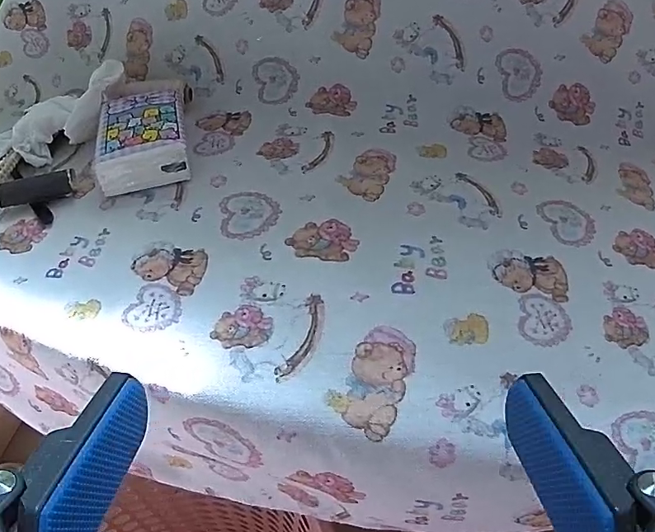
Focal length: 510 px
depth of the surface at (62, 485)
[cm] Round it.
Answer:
Estimated at 7 centimetres.
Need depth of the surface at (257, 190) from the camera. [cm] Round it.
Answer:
Looks like 27 centimetres.
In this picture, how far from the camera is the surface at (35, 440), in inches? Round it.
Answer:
The surface at (35, 440) sits about 23 inches away.
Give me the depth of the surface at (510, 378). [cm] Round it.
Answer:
19 centimetres from the camera.
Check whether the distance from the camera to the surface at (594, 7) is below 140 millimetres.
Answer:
No
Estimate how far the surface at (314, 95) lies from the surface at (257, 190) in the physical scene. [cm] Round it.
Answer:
Around 10 centimetres, point to point.
